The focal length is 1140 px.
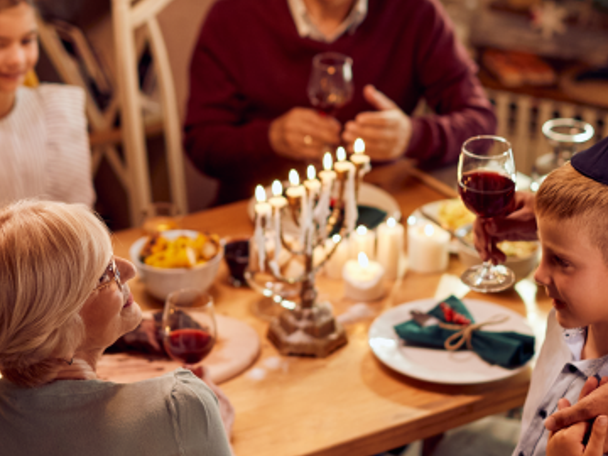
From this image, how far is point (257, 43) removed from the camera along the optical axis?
2873mm

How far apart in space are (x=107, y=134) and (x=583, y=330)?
235cm

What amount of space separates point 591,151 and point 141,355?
0.83 metres

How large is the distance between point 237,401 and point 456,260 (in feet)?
2.25

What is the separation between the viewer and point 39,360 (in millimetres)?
1361

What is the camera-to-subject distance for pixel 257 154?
2.75m

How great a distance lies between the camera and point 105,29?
3.85 m

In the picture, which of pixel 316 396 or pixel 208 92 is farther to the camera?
pixel 208 92

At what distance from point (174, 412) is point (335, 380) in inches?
22.8

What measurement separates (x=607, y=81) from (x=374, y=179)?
1499mm

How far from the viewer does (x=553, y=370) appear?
174cm

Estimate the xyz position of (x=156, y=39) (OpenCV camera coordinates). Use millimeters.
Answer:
(-396, -504, 3020)

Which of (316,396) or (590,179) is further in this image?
(316,396)

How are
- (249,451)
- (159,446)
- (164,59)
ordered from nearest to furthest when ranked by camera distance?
(159,446)
(249,451)
(164,59)

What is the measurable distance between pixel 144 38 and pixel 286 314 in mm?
1704

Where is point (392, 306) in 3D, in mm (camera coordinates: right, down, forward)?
(168, 149, 2173)

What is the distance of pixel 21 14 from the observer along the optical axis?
96.6 inches

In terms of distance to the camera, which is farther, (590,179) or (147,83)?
(147,83)

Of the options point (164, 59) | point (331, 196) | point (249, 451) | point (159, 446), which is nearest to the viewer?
point (159, 446)

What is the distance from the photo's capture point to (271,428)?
1798 mm

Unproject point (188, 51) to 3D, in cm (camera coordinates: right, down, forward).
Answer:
(-32, -49, 311)

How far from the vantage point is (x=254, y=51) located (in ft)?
9.43

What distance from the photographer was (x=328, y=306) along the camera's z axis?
204 centimetres
